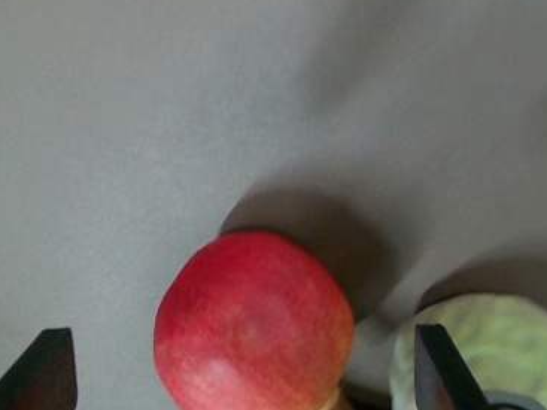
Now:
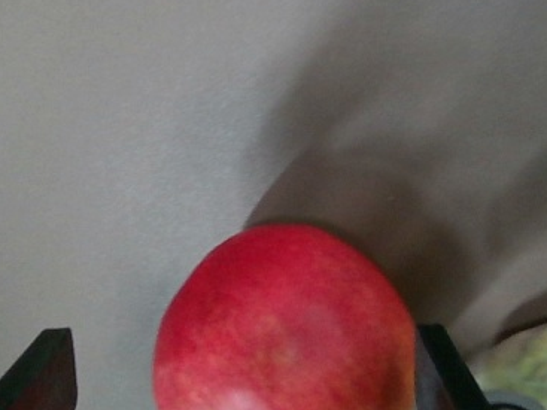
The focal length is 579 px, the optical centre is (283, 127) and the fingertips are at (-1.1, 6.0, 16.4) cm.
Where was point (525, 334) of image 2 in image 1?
[433, 308]
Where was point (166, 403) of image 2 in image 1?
[164, 370]
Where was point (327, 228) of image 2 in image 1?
[285, 232]
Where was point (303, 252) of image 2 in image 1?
[261, 256]
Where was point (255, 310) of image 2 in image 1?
[226, 302]
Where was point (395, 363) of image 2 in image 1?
[330, 334]
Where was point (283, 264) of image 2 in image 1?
[247, 266]
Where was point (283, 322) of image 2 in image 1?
[247, 310]
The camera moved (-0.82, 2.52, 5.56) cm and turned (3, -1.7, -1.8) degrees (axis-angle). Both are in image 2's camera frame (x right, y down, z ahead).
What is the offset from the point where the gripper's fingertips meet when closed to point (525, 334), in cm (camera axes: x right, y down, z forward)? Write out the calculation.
Same point in image 1: (433, 308)
Lens distortion: small
Corrected for the turn = (433, 308) rotated by (-3, 1.7, 1.8) degrees = (448, 349)
Shift in x = 448 − 525 = -77 px
Pixels from centre = 448 − 283 = 165 px
Depth = (focal length × move right − pixels from centre × move ahead) / shift = (579 × (-0.82) − 165 × 5.56) / (-77) = (-474.78 − 917.4) / (-77) = -1392.18 / (-77) = 18.1 cm
Right of the camera = (x − centre x) × depth / focal length = (525 − 283) × 18.1 / 579 = 7.6 cm
Down from the camera = (y − centre y) × depth / focal length = (334 − 127) × 18.1 / 579 = 6.5 cm
From the fingertips = (right, down, depth) − fingertips = (7.6, 6.5, 18.1) − (-1.1, 6.0, 16.4) = (8.7, 0.5, 1.7) cm
Is that point where the fingertips would close? no
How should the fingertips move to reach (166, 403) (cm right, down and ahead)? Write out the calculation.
Same point in image 1: (164, 370)
Lens distortion: small
Corrected for the turn = (164, 370) rotated by (-3, 1.7, 1.8) degrees = (171, 401)
Shift in x = 171 − 166 = 5 px, too small to triangulate
Depth by eye ≈ 15.2 cm
Right of the camera = (x − centre x) × depth / focal length = (166 − 283) × 15.2 / 579 = -3.1 cm
Down from the camera = (y − centre y) × depth / focal length = (403 − 127) × 15.2 / 579 = 7.2 cm
From the fingertips = (right, down, depth) − fingertips = (-3.1, 7.2, 15.2) − (-1.1, 6.0, 16.4) = (-2.0, 1.2, -1.2) cm
Is that point where the fingertips would close? maybe
